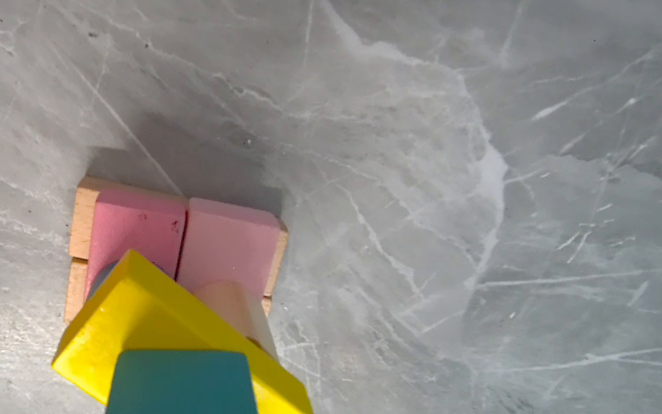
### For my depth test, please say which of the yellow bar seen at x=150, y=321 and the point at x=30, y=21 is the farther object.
point at x=30, y=21

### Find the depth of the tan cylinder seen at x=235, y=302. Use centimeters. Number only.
14.5

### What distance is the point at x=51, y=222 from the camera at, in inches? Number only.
6.2

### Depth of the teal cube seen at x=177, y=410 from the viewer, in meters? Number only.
0.087

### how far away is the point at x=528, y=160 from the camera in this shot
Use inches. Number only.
8.1

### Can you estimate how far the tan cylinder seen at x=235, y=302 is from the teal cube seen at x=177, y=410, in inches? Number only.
2.3

